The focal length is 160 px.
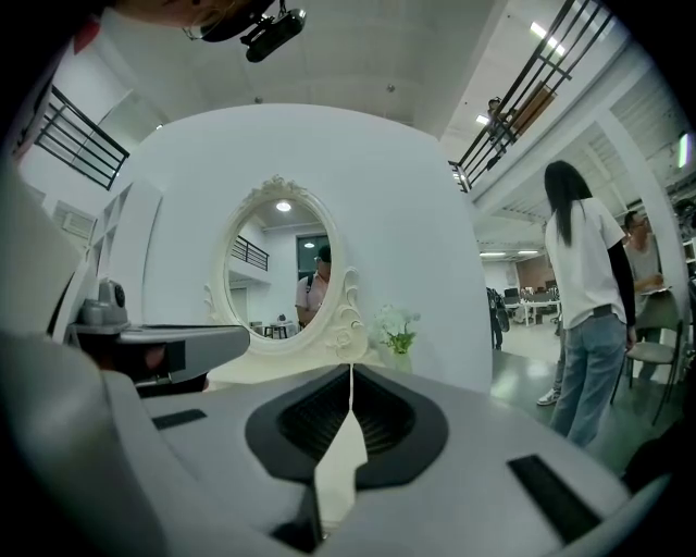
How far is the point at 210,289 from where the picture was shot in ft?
1.737

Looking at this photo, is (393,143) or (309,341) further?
(393,143)

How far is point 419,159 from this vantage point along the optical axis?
731mm

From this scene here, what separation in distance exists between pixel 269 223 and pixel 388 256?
51.8cm

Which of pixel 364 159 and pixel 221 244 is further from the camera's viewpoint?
pixel 364 159

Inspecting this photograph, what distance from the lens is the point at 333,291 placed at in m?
0.542

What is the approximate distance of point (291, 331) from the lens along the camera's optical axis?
1.853ft

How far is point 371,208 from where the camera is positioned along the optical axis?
0.642 meters

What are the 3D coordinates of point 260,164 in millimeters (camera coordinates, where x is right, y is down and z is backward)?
(-450, -570, -651)

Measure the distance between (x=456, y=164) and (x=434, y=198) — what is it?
356.2 centimetres

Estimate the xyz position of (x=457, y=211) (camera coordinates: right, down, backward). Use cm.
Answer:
(52.1, -33.7, -69.1)

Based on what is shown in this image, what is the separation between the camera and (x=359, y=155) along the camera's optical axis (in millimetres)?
695

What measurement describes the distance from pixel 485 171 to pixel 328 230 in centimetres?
380.9

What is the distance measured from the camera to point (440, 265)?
627mm

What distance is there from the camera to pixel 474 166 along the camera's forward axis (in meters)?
2.547

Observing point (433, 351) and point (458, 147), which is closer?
point (433, 351)

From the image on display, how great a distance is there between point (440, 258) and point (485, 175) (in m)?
3.012

